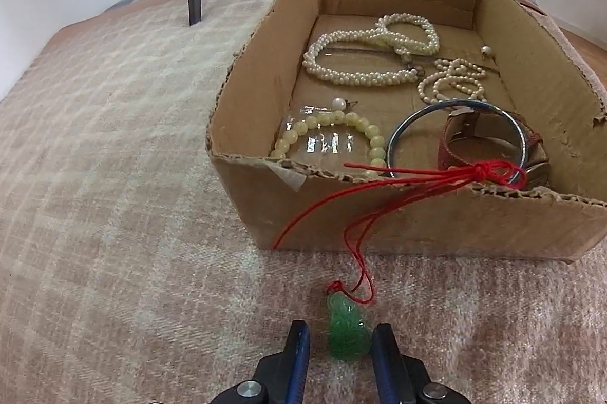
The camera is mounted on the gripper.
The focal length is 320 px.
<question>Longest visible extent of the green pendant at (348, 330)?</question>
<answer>2.6cm</answer>
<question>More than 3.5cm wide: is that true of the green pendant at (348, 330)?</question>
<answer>nope</answer>
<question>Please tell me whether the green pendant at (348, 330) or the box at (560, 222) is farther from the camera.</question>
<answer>the green pendant</answer>
